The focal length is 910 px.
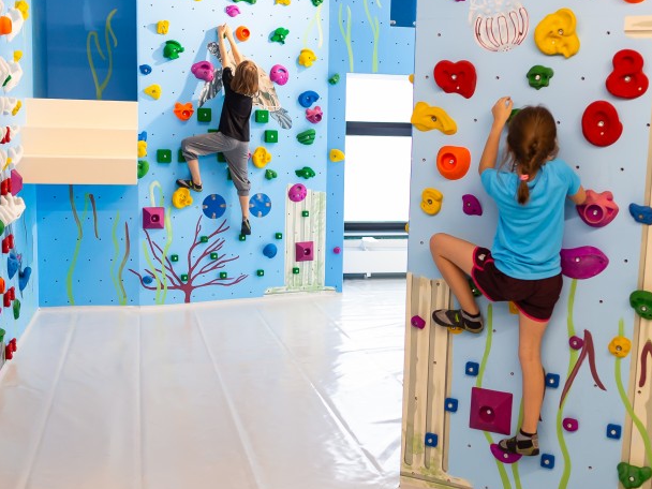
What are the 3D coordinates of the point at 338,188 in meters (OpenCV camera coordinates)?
(0.10, -0.42, 6.80)

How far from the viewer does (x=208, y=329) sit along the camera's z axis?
222 inches

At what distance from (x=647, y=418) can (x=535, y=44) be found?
1288mm

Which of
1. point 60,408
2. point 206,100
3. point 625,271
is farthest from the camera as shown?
point 206,100

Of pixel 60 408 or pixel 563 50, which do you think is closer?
pixel 563 50

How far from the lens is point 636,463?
2.94 metres

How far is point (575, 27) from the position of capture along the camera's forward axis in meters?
2.90

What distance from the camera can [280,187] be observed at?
6519 millimetres

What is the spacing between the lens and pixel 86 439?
3.77 meters

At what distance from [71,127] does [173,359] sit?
1.86m

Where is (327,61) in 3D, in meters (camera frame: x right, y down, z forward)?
(0.02, -1.32, 6.56)

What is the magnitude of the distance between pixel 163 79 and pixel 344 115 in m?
1.39

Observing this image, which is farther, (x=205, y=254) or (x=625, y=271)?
(x=205, y=254)

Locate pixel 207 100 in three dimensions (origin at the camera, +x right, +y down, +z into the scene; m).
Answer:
(-0.79, -0.97, 6.18)

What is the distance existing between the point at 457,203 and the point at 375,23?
402 centimetres

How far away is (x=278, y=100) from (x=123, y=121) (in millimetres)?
1058

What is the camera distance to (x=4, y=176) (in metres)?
4.57

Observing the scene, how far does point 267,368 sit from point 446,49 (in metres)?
2.25

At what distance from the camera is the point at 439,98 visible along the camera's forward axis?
3.14 meters

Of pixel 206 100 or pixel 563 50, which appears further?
pixel 206 100

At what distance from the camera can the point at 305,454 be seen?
3.60 meters

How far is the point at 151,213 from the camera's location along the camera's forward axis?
6.21m

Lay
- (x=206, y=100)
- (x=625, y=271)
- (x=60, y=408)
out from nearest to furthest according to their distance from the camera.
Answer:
1. (x=625, y=271)
2. (x=60, y=408)
3. (x=206, y=100)
